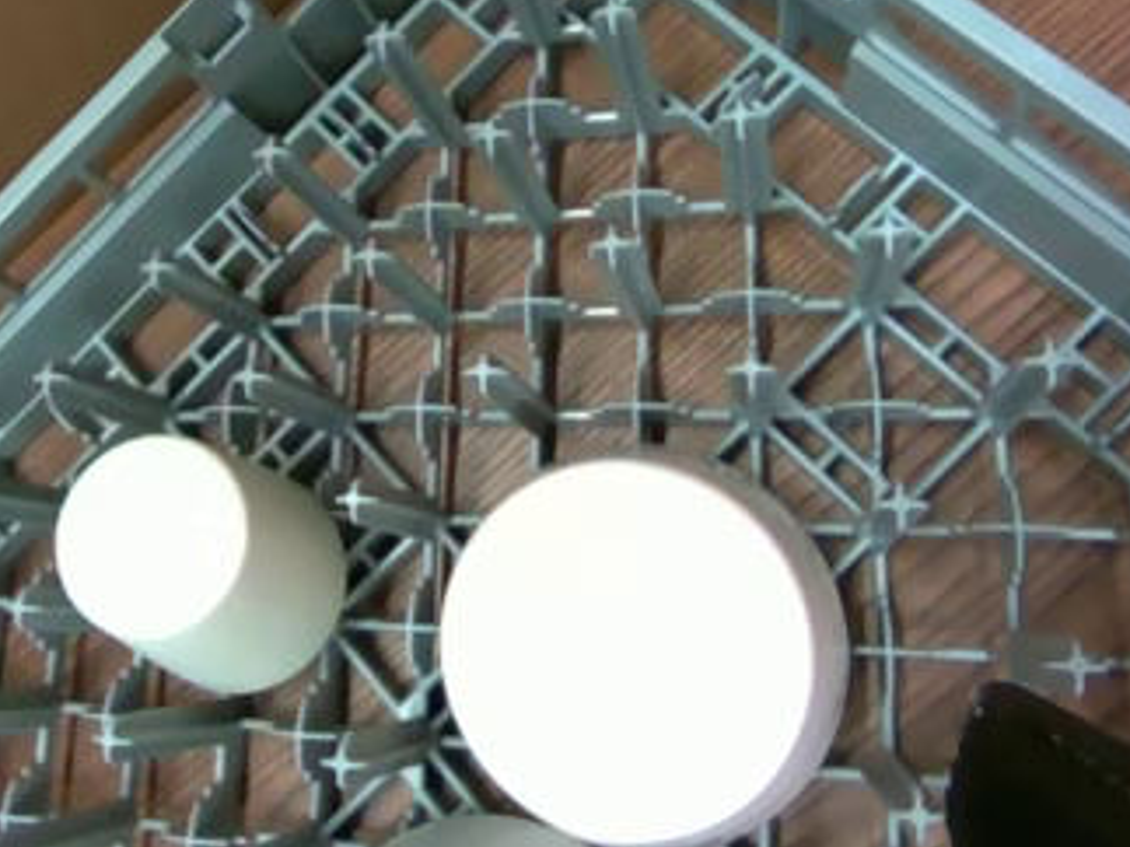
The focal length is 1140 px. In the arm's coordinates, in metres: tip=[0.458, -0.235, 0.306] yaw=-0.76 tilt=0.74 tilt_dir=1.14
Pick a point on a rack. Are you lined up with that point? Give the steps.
Rack: pixel (449, 85)
Where the gripper would land if it went straight down: (642, 666)
Gap right in the picture ≈ -0.069 m
Gap up in the picture ≈ 0.210 m
Picture right, in the arm's axes = (cos(yaw), sin(yaw)) = (cos(-0.76), sin(-0.76)) = (0.725, -0.689)
Picture up, in the arm's axes = (-sin(yaw), cos(yaw)) = (0.689, 0.725)
Move = gap right · picture right + gap up · picture up = -0.069 · (0.725, -0.689) + 0.210 · (0.689, 0.725) = (0.095, 0.200) m
New position = tip + move = (0.458, -0.235) + (0.095, 0.200) = (0.553, -0.035) m
Distance to move = √(0.095² + 0.200²) = 0.221 m
Lined up (within 0.02 m)? 0.221 ≥ 0.02, so no
